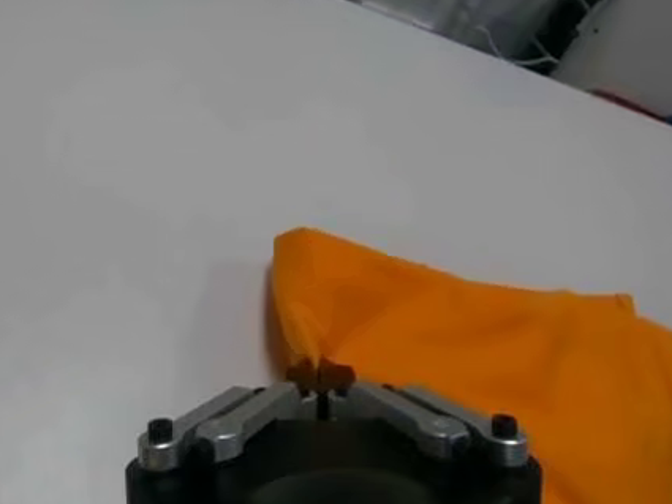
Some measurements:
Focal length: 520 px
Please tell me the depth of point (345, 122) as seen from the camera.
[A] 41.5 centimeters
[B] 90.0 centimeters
A
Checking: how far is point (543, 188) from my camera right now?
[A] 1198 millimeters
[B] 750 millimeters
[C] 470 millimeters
C
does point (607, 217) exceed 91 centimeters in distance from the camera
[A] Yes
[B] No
B
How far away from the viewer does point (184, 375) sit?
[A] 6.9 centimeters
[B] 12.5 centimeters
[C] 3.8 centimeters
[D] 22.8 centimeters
D
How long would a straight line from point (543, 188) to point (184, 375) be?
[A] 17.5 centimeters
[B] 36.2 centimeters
B
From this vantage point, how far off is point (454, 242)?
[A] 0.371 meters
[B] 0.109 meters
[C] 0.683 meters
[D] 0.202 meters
A
